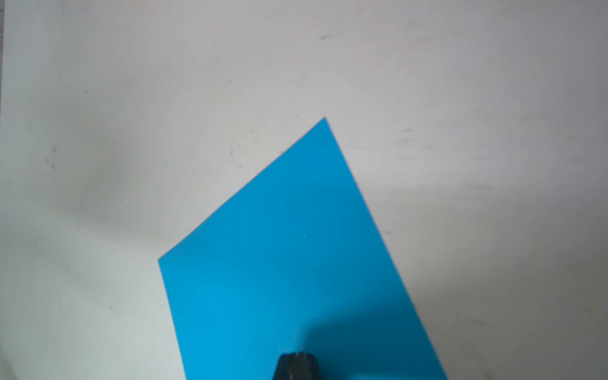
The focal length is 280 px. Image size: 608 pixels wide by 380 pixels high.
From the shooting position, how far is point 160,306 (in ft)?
0.463

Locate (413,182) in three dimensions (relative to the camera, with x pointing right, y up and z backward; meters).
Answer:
(0.029, 0.002, -0.077)

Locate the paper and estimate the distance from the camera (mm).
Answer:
(278, 273), 101 mm

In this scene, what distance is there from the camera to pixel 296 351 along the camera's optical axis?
0.310ft

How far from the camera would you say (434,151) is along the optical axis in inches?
2.96

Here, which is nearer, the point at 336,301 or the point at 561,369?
the point at 561,369

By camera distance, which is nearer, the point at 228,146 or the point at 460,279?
the point at 460,279

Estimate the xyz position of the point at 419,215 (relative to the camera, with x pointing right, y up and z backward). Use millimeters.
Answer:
(30, -7, -76)

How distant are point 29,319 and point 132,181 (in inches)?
10.48

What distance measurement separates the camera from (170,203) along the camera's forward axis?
0.460ft

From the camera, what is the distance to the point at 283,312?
0.099 m

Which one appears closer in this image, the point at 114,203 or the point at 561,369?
the point at 561,369

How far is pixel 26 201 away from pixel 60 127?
127 mm

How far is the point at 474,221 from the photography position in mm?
69

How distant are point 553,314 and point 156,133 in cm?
16.8

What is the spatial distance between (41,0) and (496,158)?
419 millimetres

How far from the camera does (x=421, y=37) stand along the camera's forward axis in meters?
0.079

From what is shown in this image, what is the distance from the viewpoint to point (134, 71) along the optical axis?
0.167m
